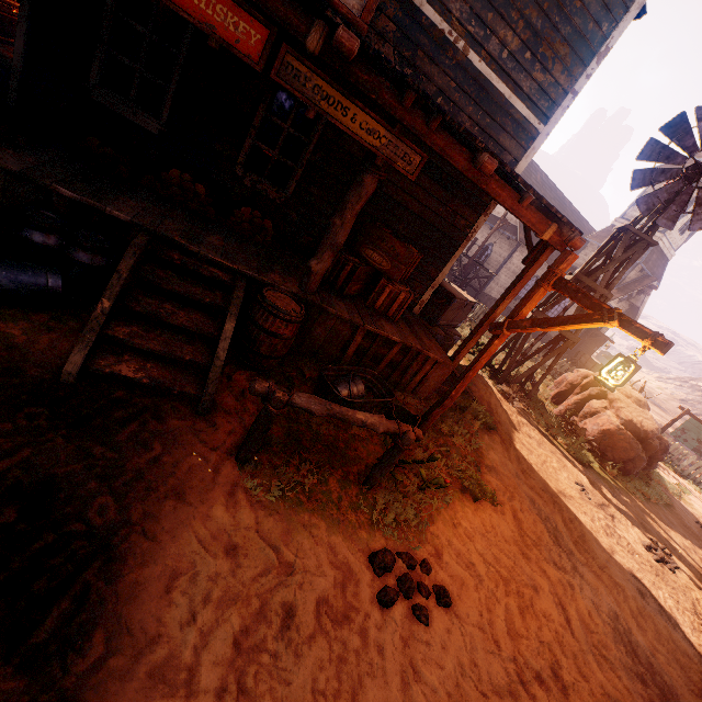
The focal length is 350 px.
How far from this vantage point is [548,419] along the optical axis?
34.3ft

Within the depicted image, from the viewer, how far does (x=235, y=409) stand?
3.99 metres

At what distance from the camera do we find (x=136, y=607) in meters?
2.18

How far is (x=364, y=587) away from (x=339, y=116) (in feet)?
15.5

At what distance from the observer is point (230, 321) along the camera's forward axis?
4.02 m

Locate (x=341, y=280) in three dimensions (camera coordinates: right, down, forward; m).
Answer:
(-0.16, -1.18, 5.84)

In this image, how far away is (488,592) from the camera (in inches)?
151

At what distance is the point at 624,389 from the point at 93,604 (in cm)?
1414

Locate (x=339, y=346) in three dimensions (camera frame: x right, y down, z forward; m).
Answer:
(-0.19, -0.08, 5.69)

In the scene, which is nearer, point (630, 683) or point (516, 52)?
point (630, 683)

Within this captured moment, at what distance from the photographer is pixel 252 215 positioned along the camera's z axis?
5.59 meters

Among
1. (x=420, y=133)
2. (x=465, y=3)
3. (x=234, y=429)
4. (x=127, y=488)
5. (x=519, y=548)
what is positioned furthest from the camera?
(x=465, y=3)

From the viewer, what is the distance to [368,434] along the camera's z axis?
499cm

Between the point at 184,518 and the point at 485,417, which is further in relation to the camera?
the point at 485,417

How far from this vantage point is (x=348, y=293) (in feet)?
19.9

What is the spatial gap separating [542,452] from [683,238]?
26.7 m

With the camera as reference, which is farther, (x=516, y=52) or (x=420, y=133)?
(x=516, y=52)

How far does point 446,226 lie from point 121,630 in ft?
23.5

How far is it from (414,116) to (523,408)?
29.2ft

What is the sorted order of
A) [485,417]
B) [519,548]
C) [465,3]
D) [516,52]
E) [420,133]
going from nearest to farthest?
[420,133], [519,548], [465,3], [516,52], [485,417]

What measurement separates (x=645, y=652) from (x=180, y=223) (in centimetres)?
816

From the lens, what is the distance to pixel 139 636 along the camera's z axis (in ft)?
6.79

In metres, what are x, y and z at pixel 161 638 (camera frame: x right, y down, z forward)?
(-1.14, 1.73, 2.11)
